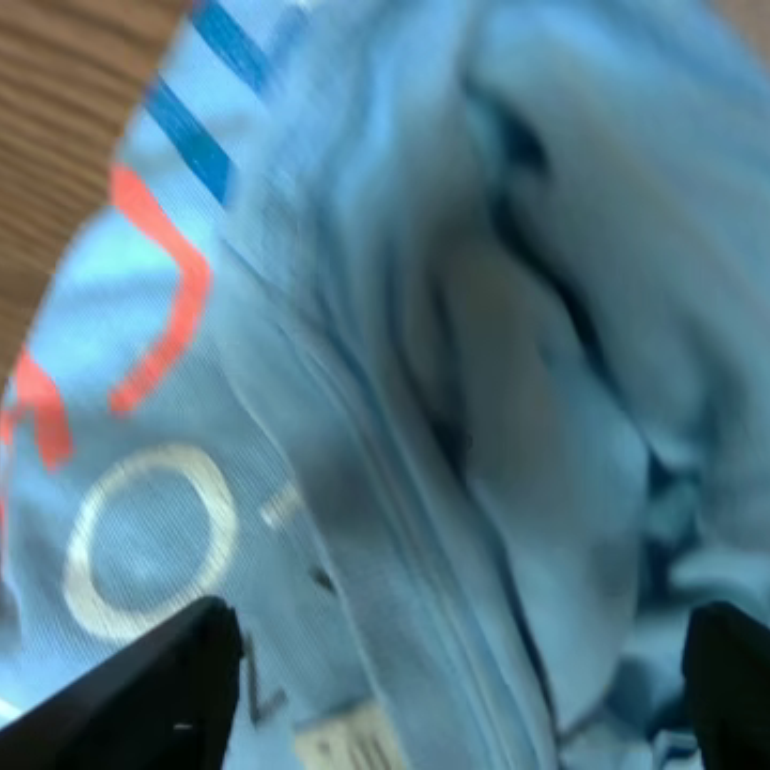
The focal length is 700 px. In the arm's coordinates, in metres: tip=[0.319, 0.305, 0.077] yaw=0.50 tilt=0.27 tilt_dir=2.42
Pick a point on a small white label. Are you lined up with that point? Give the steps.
Small white label: pixel (345, 738)
Where the gripper would land: (467, 592)
Offset right in the image ≈ -0.020 m
Offset up in the image ≈ -0.026 m
Image right, in the arm's axes = (cos(yaw), sin(yaw)) = (cos(0.50), sin(0.50)) = (0.878, 0.479)
Image up, in the arm's axes = (-sin(yaw), cos(yaw)) = (-0.479, 0.878)
Move = offset right * image right + offset up * image up = -0.020 * (0.878, 0.479) + (-0.026) * (-0.479, 0.878) = (-0.005, -0.032) m
Target = tip + move = (0.319, 0.305) + (-0.005, -0.032) = (0.314, 0.273) m
Length of the move = sqrt((-0.005)^2 + (-0.032)^2) = 0.032 m
Lined up (within 0.02 m)? 0.032 >= 0.02, so no
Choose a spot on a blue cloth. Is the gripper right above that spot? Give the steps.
Blue cloth: pixel (473, 392)
Where the gripper would land: (467, 592)
Offset right in the image ≈ 0.000 m
Offset up in the image ≈ 0.029 m
Image right, in the arm's axes = (cos(yaw), sin(yaw)) = (cos(0.50), sin(0.50)) = (0.878, 0.479)
Image up, in the arm's axes = (-sin(yaw), cos(yaw)) = (-0.479, 0.878)
Move = offset right * image right + offset up * image up = 0.000 * (0.878, 0.479) + 0.029 * (-0.479, 0.878) = (-0.014, 0.025) m
Target = tip + move = (0.319, 0.305) + (-0.014, 0.025) = (0.305, 0.330) m
Length of the move = sqrt((-0.014)^2 + 0.025^2) = 0.029 m
Lined up (within 0.02 m)? 0.029 >= 0.02, so no
